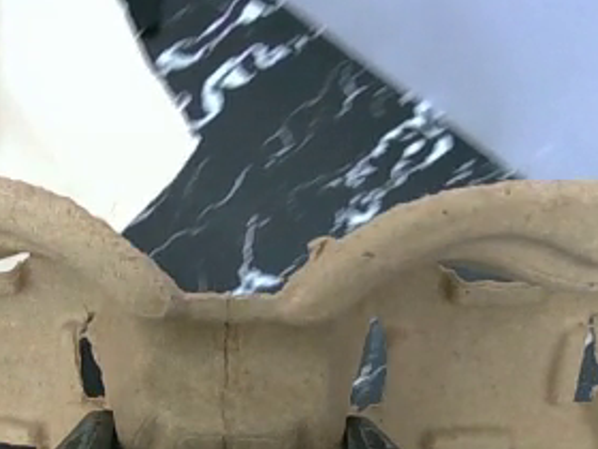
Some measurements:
depth from camera for the surface at (464,417)
No need to be exact.

16 cm.

Estimate how far from the lens the surface at (447,413) is. No need to be exact.

Its depth is about 16 cm.

What distance is the surface at (88,422) from the camera at? No need to be exact.

I'd say 14 cm.

what is distance of the surface at (539,193) to the camera
No need to be exact.

Looks like 12 cm.

Could you tell me how far apart the surface at (329,407) and the surface at (539,193) really are? No need to be exact.

I'd say 4 cm.

i need the depth for the surface at (26,443)
No need to be exact.

16 cm, roughly.

How far apart are the surface at (26,443) and the surface at (88,422) in real space, point to point? No need to be exact.

Straight line: 3 cm.

